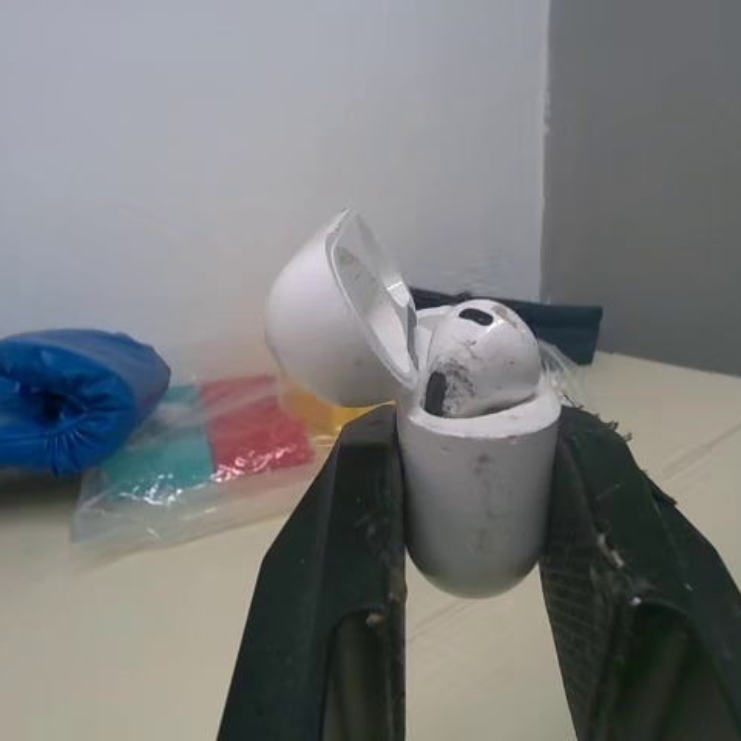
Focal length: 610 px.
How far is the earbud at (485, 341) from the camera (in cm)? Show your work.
Physical span: about 1.5 cm
Edges: (478, 415), (489, 301)
Apparent span = sqrt((489 - 478)^2 + (415 - 301)^2) = 115 px
Depth = focal length * physical span / apparent span = 610 * 1.5 / 115 = 8.0 cm
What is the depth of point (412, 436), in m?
0.074
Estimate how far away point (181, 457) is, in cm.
39.1
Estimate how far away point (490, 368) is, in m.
0.073
